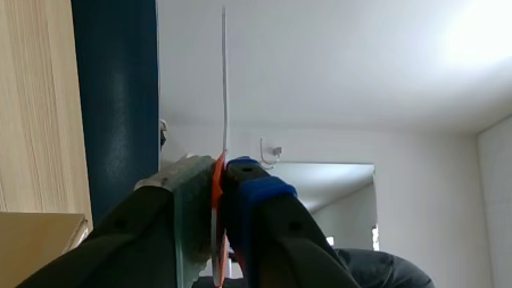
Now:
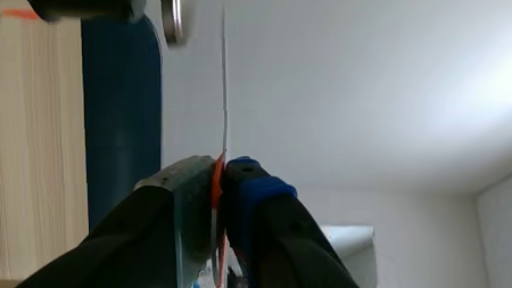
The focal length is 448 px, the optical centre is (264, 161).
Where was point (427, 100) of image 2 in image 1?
[432, 35]
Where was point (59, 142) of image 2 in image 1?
[49, 75]
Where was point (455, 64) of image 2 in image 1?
out of view
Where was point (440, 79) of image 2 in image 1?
[447, 12]
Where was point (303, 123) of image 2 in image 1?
[304, 60]
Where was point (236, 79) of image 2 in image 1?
[234, 13]
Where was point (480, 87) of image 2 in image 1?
[488, 20]
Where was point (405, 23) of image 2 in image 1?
out of view
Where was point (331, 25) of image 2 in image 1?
out of view
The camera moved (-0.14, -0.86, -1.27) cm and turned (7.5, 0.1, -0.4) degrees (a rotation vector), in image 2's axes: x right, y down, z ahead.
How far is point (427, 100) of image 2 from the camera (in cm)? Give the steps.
Same point in image 1: (432, 35)
Lens distortion: small
With the camera's turn undone = (432, 35) rotated by (-7.5, -0.1, 0.4) degrees = (427, 98)
Disparity in y = 98 - 100 = -2 px, too small to triangulate
Depth by eye ~ 179.0 cm
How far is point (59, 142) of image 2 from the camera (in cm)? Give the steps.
Same point in image 1: (49, 75)
Lens distortion: small
With the camera's turn undone = (49, 75) rotated by (-7.5, -0.1, 0.4) degrees = (52, 133)
Disparity in y = 133 - 142 = -9 px, too small to triangulate
Depth by eye ~ 43.5 cm
